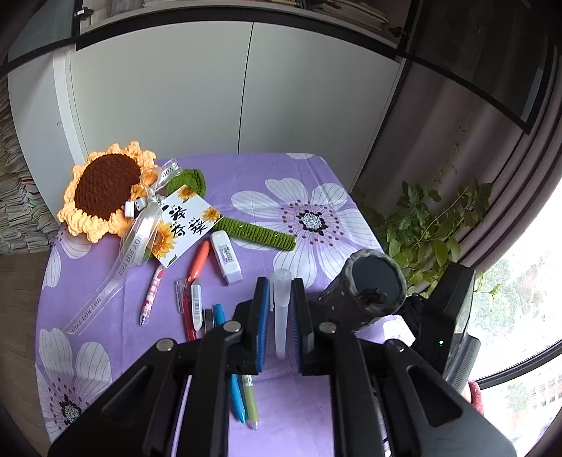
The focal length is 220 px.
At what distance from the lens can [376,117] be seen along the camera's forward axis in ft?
2.263

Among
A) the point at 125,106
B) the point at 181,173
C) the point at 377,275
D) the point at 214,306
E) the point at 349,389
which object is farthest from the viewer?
the point at 125,106

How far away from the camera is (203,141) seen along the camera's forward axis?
23.61 inches

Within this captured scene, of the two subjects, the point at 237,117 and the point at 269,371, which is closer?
the point at 269,371

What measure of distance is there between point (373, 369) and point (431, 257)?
66.7 centimetres

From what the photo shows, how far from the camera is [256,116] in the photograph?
1.937 feet

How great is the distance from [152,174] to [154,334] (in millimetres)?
229

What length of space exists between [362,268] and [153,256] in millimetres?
261

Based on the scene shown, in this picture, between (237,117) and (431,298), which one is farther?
(237,117)

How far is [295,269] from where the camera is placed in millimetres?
295

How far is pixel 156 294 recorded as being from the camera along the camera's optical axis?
0.232 meters

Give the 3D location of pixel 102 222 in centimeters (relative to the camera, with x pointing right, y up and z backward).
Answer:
(-26.1, 0.9, -24.3)

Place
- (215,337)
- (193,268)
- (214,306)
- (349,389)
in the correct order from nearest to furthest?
(349,389) < (215,337) < (214,306) < (193,268)

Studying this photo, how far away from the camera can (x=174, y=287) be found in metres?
0.245

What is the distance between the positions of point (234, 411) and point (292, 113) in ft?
2.336

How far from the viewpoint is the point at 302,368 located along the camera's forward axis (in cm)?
6.7

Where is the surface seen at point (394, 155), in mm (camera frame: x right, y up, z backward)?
(450, 289, -753)

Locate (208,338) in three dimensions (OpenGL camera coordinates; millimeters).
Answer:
(-26, -40, -70)

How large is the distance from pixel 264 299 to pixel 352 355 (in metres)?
0.050

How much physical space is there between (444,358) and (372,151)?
919 mm

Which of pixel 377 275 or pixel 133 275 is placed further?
pixel 133 275

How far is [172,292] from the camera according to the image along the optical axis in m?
0.240

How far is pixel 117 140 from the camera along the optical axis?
0.482 m
